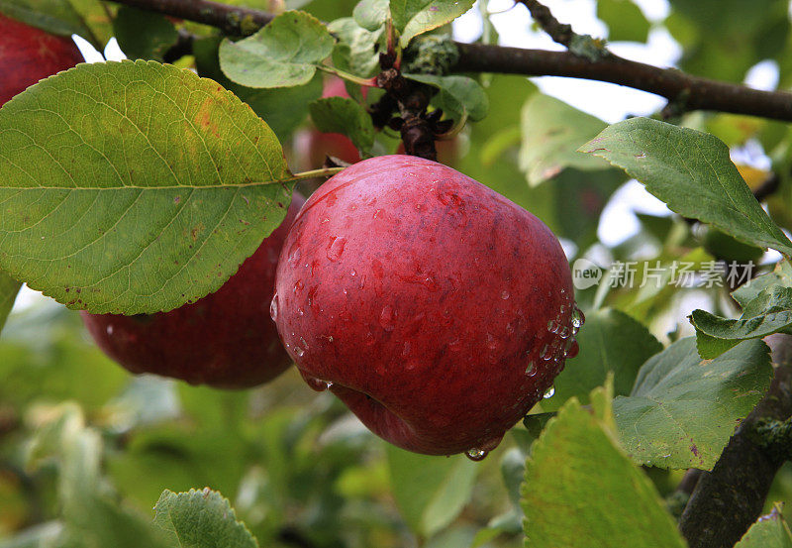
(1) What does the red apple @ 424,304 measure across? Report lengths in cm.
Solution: ~7.5 cm
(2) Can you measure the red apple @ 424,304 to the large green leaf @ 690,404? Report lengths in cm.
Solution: ~7.6 cm
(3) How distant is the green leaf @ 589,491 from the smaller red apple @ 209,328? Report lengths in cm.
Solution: ~16.1 cm
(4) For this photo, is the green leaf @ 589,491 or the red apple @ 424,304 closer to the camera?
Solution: The green leaf
